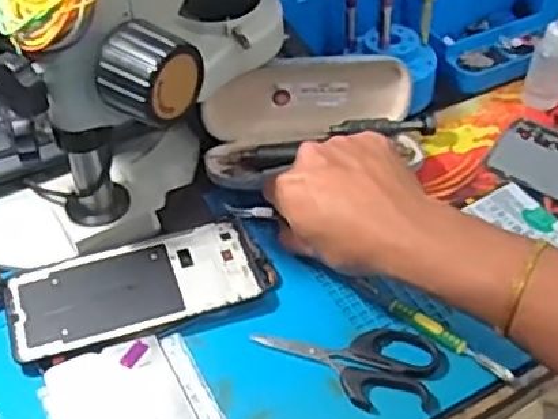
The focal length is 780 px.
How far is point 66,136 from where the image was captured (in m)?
0.480

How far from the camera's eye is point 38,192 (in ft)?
1.765

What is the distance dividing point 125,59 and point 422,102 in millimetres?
285

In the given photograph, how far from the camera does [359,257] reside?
45.3cm

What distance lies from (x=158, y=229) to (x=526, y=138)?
11.89 inches

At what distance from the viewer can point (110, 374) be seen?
463 millimetres

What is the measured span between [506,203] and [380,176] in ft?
0.499

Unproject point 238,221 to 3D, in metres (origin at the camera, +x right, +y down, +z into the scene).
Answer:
(-0.029, 0.009, 0.547)

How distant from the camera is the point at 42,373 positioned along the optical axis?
1.516 feet

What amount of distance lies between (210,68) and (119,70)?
0.405ft

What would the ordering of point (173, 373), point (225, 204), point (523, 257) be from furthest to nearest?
point (225, 204) > point (173, 373) > point (523, 257)

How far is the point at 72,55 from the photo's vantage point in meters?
0.435

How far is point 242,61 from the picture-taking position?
529 millimetres

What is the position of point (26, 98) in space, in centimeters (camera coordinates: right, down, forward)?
(-13.8, -6.0, 42.4)

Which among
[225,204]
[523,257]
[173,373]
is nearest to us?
[523,257]

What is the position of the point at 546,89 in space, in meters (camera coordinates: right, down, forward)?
(0.218, -0.098, 0.642)

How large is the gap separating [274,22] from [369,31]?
0.114 metres

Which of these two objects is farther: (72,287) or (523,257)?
(72,287)

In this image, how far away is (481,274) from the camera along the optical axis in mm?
422

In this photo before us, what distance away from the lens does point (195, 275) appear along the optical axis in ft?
1.664

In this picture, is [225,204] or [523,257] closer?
[523,257]

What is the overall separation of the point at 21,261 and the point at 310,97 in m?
0.247
